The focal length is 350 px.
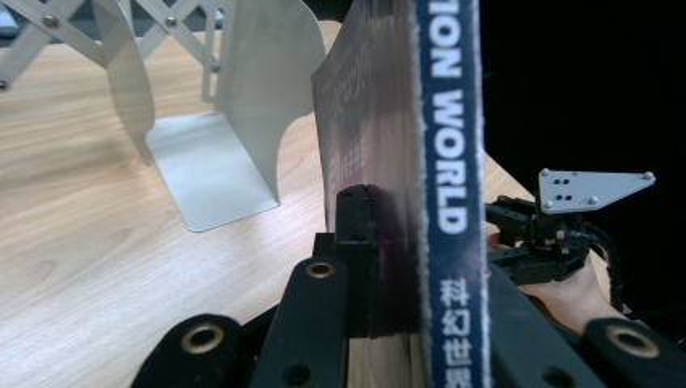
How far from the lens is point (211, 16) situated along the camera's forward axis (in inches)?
11.69

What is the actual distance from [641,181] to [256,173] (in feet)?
1.108

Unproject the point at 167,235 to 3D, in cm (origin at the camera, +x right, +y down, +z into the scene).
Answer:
(-14.2, 3.3, 28.3)

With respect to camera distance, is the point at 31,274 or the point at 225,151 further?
the point at 225,151

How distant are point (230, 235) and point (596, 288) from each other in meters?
0.343

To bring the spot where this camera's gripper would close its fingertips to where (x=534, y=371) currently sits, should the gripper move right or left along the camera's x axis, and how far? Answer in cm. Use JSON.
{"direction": "right", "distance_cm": 1.8}

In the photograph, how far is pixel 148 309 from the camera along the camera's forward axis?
0.247 metres

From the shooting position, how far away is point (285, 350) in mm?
54

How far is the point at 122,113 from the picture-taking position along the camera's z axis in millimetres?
294

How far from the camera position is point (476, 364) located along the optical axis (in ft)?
0.157

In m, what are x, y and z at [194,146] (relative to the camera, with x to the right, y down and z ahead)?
(-0.146, -0.048, 0.345)

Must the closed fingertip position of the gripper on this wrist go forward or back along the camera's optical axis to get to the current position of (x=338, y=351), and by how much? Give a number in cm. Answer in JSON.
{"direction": "back", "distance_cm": 6.0}

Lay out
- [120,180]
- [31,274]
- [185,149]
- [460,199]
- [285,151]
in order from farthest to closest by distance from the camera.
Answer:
[285,151]
[185,149]
[120,180]
[31,274]
[460,199]

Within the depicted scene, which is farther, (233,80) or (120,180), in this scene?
(233,80)

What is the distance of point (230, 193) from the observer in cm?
32.8

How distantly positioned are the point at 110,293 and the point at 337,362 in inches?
10.09

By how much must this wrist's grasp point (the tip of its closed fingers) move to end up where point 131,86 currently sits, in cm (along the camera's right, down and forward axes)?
(-15.3, -8.1, 12.4)

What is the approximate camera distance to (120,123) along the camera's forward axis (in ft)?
1.082

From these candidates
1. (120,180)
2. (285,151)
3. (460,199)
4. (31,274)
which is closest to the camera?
(460,199)

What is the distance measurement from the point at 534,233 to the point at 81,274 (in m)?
0.378

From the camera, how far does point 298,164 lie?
381mm

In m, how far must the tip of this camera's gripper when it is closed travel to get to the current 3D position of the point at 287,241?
0.217

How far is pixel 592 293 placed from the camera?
0.329 meters

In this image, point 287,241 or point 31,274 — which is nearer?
point 31,274

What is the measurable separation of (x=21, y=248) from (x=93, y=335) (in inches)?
3.23

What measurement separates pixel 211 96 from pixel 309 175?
0.131 metres

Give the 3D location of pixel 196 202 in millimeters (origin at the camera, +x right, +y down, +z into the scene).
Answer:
(-129, 7, 309)
